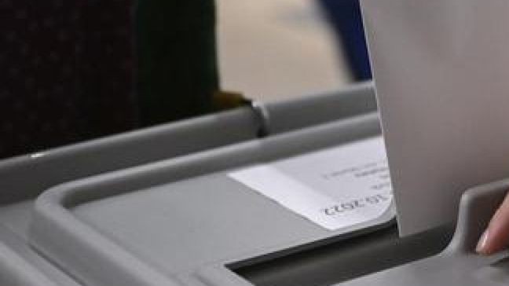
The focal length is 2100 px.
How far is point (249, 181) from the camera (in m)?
1.341
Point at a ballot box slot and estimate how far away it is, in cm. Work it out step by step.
Pixel: (344, 258)
Edges: (232, 272), (449, 238)
Span in pixels = sqrt((449 - 232)**2 + (272 - 238)**2) = 220 px
Real span ~ 13.0 cm
Depth = focal length * real span / span in pixels = 2100 * 13.0 / 220 = 124.1 cm
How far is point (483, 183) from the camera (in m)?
1.275
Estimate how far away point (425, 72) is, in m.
1.226
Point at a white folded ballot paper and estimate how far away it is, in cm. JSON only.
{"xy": [455, 62], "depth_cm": 124.3}
